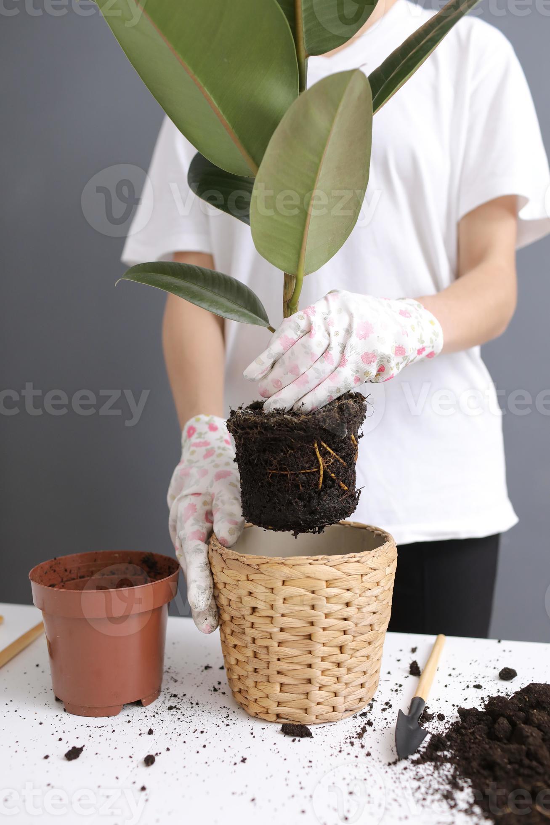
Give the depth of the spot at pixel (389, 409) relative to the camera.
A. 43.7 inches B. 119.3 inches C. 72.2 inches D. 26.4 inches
A
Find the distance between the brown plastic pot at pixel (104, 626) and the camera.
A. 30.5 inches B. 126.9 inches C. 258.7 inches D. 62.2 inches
A
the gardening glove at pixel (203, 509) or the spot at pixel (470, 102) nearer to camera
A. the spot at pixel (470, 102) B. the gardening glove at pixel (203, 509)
B
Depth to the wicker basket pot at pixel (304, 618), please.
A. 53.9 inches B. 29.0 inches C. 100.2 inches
B
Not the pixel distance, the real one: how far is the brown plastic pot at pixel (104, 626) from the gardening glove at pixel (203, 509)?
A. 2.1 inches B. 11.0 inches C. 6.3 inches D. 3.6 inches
C
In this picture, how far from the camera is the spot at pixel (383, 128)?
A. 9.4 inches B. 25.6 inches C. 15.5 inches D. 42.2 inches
D
